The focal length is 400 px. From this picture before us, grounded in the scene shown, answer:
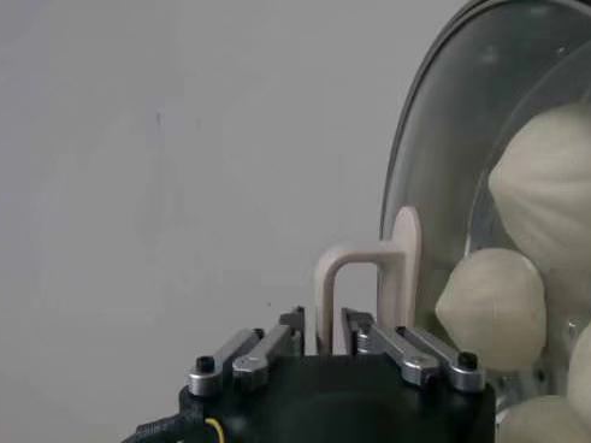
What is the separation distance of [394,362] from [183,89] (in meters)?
0.409

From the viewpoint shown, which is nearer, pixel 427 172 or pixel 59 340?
pixel 427 172

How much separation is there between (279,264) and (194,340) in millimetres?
140

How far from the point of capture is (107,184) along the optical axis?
47.8 cm

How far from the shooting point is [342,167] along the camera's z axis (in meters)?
0.477

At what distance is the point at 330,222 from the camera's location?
48.2cm

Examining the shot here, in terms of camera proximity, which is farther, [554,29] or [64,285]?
[64,285]

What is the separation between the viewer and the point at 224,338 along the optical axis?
48.8 centimetres

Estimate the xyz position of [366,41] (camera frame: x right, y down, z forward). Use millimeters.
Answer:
(84, -211, 464)

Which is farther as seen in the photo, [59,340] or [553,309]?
[59,340]

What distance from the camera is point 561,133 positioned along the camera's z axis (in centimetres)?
16.2

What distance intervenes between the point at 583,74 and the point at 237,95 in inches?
14.07

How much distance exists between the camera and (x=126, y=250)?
0.481 meters

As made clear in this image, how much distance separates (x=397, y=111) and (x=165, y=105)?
27.5 centimetres

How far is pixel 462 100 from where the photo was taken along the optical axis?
24.1 cm

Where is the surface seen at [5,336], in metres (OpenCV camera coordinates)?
(-0.359, 0.142, 0.490)

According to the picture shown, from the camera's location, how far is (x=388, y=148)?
473 millimetres

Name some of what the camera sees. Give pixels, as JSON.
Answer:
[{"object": "glass cover", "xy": [456, 145]}, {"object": "pale cream handle", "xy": [326, 291]}]
